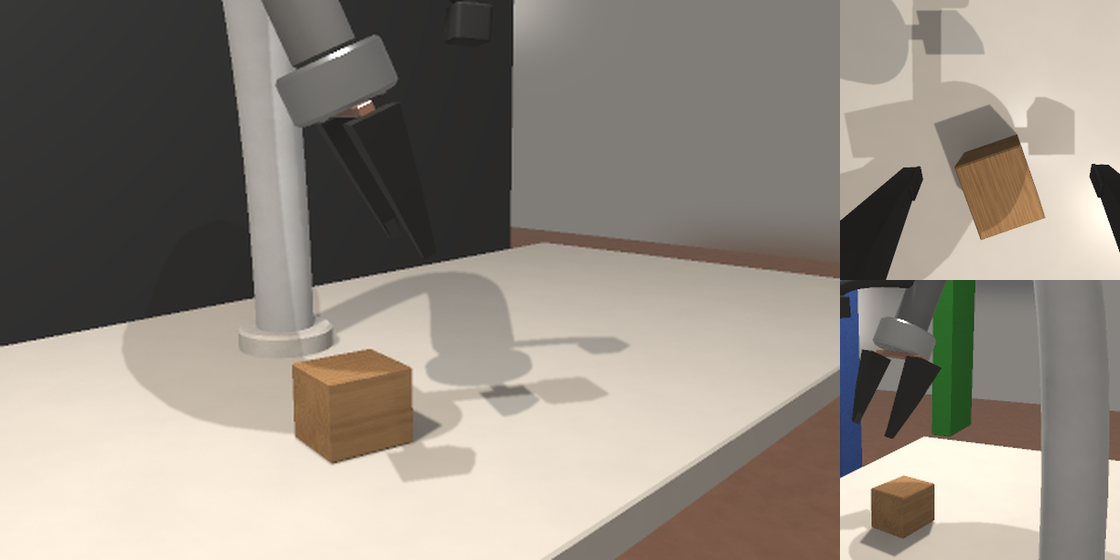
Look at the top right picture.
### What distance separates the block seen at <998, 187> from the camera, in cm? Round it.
around 21 cm

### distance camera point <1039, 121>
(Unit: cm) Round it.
around 26 cm

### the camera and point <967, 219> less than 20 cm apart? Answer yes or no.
no

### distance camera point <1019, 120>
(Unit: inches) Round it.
around 10 in

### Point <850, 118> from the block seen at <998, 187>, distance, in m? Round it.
around 0.16 m

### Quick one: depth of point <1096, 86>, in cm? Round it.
around 24 cm

